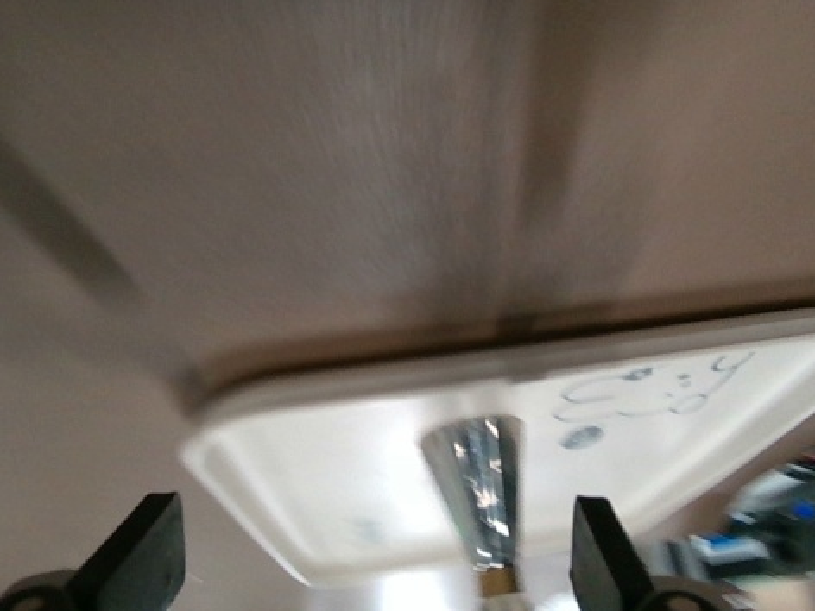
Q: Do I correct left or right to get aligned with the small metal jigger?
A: It's right for the small metal jigger.
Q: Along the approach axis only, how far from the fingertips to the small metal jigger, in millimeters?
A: That'd be 83 mm.
